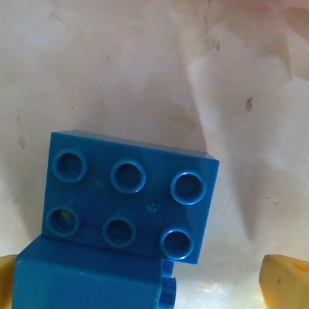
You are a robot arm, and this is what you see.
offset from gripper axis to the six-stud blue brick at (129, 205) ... Left by 0.2 inches, up by 1.2 inches.
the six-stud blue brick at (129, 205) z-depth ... 2.9 inches.
